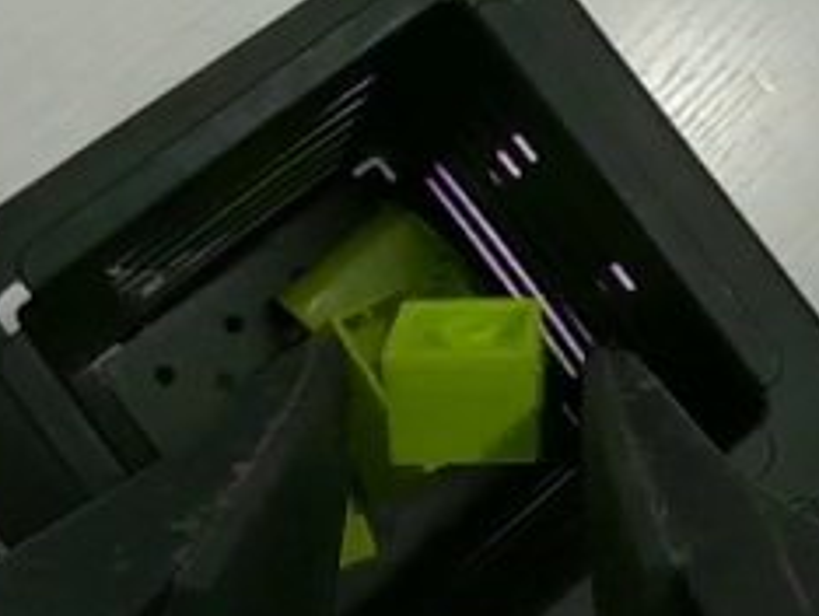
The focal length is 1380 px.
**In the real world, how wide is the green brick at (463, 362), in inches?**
0.6 in

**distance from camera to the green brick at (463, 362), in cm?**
13.8 cm

